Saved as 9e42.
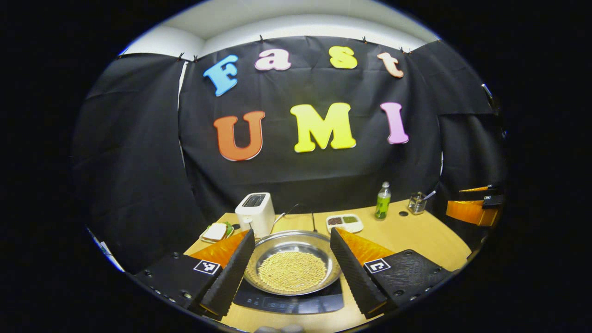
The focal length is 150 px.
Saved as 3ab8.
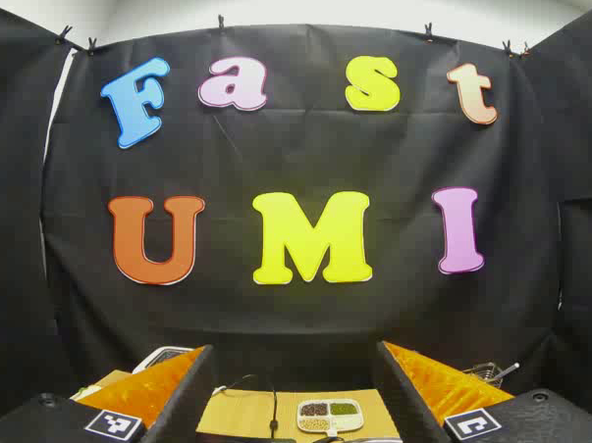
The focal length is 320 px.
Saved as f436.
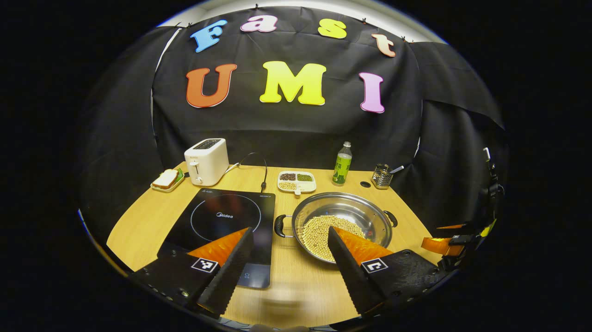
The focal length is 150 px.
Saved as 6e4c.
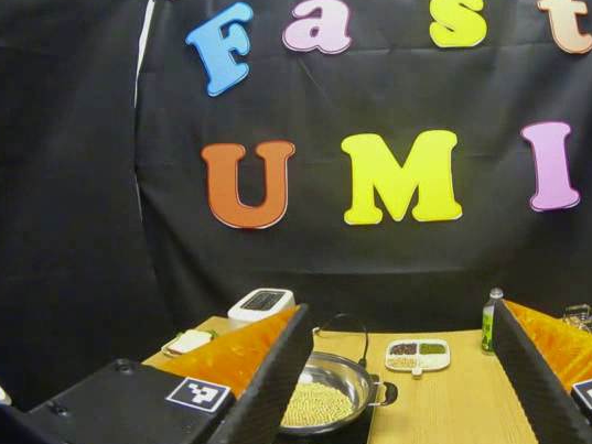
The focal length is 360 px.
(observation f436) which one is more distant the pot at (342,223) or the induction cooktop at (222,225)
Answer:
the pot
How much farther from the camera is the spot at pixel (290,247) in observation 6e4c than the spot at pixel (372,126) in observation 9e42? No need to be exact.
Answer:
35 centimetres
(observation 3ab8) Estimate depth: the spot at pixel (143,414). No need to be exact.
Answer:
around 8 centimetres
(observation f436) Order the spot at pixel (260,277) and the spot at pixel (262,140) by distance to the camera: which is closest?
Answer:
the spot at pixel (260,277)
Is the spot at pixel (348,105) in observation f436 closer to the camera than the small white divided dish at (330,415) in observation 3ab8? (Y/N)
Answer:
N
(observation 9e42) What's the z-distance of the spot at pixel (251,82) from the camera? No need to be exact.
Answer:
around 68 centimetres
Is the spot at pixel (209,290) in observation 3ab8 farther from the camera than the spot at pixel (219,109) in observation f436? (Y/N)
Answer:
Y
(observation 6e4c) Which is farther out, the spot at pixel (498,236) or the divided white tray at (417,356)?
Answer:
the spot at pixel (498,236)
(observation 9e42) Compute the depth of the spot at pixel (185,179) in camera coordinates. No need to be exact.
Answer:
around 71 centimetres
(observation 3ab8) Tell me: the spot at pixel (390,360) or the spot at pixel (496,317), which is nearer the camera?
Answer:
the spot at pixel (390,360)
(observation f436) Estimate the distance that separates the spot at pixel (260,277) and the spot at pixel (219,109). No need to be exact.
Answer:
around 79 centimetres
